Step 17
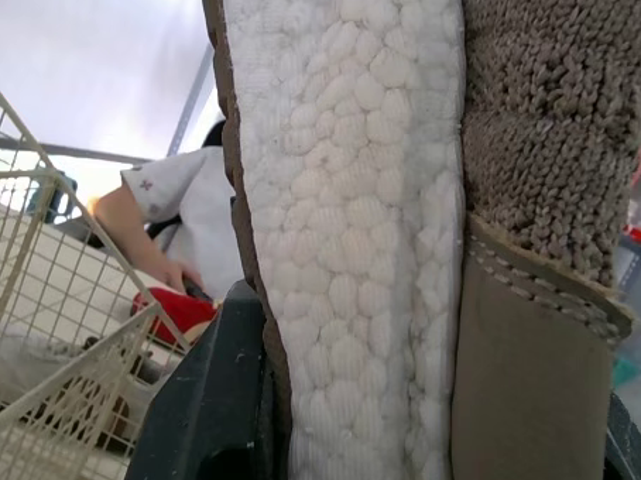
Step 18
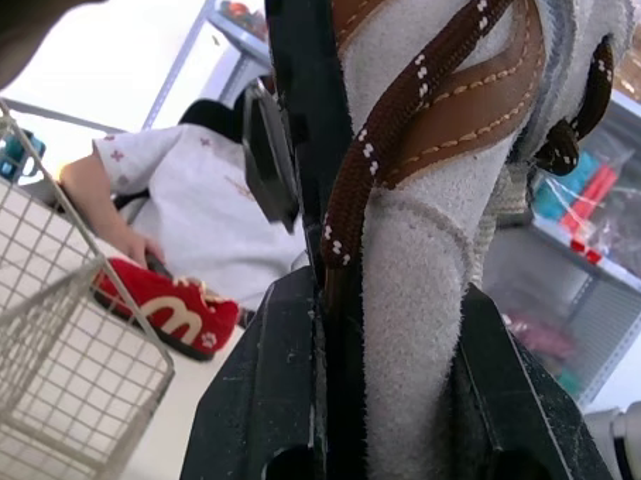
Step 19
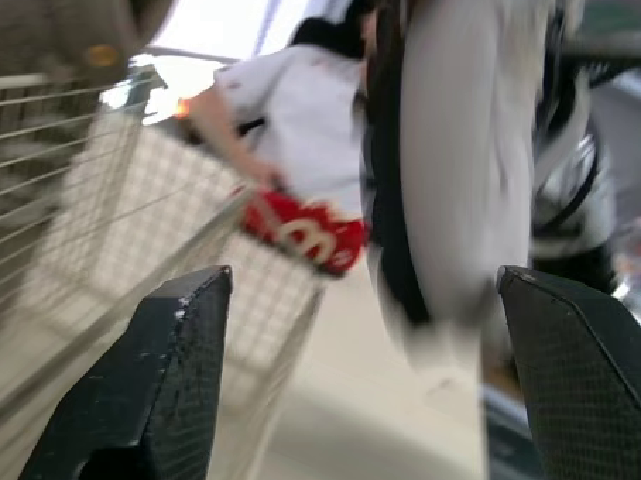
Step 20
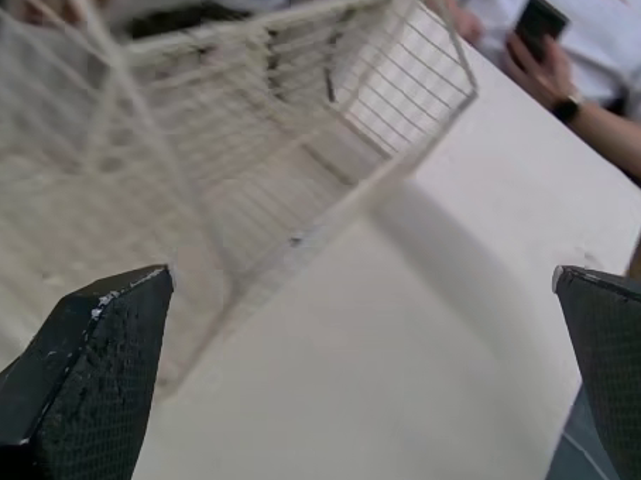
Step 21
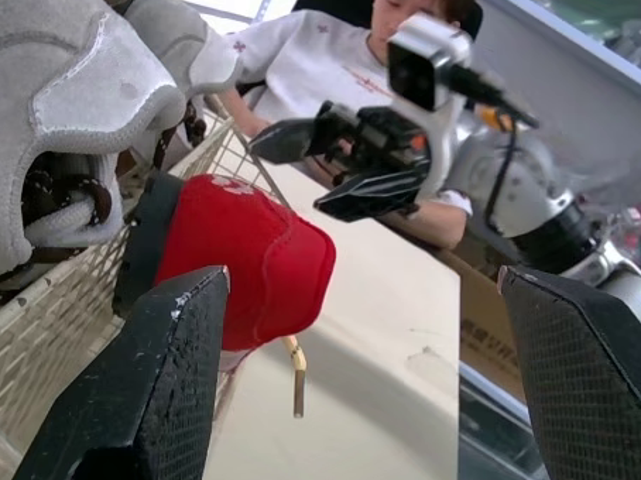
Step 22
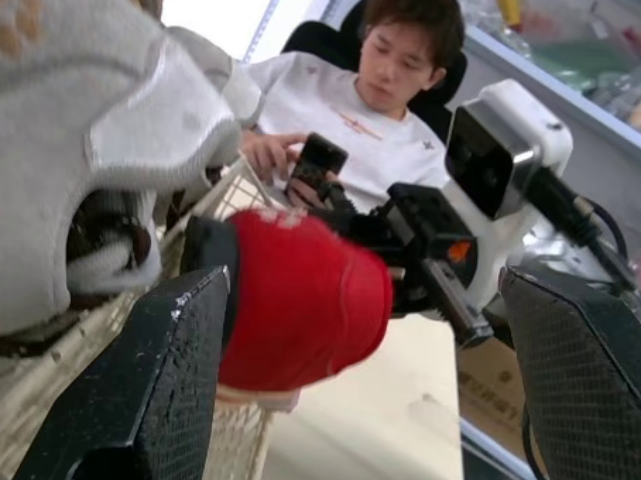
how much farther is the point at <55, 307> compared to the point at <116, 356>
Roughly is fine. 50 mm
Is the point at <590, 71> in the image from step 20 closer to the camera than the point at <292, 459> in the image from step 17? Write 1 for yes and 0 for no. 0
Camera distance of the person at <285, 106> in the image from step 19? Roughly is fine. 1170 mm
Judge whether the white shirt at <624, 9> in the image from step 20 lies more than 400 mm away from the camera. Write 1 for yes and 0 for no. 1
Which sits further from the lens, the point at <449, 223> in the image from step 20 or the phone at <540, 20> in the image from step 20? The phone at <540, 20> in the image from step 20
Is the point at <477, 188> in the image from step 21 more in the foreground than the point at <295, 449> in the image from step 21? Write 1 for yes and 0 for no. 0
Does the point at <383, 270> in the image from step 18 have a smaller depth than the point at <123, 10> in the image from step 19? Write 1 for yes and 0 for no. 1
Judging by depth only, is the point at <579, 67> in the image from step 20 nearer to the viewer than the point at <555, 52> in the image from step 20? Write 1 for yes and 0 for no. 0
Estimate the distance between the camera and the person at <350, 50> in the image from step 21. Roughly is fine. 1226 mm
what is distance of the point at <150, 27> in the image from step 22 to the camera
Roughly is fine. 120 mm
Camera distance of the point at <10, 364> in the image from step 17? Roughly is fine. 368 mm
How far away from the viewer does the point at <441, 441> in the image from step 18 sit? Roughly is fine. 64 mm
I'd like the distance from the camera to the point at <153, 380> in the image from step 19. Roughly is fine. 64 mm
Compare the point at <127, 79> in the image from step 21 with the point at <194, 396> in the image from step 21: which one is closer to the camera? The point at <194, 396> in the image from step 21
